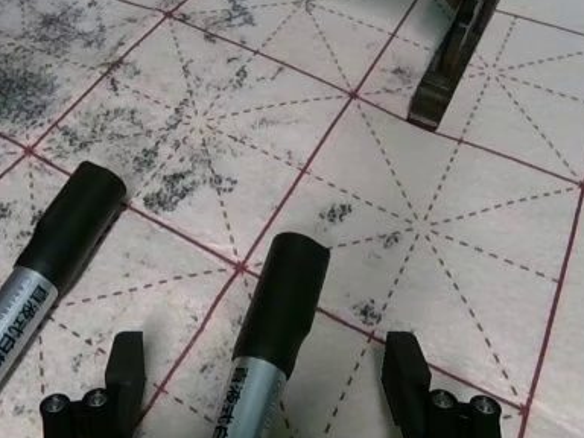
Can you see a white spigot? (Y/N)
N.

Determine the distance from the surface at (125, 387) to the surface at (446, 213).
5.6 in.

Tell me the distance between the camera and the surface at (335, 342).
8.1 in.

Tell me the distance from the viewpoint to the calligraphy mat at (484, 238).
9.2 in.

